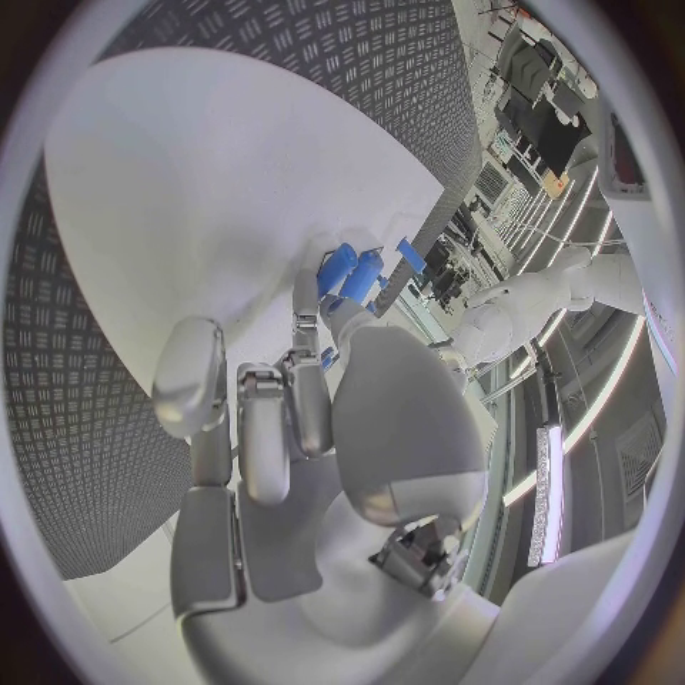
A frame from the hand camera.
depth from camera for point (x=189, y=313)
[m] 0.073 meters.
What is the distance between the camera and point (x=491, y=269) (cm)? 60.3 centimeters.
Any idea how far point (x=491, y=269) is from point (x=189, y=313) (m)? 0.905 meters.
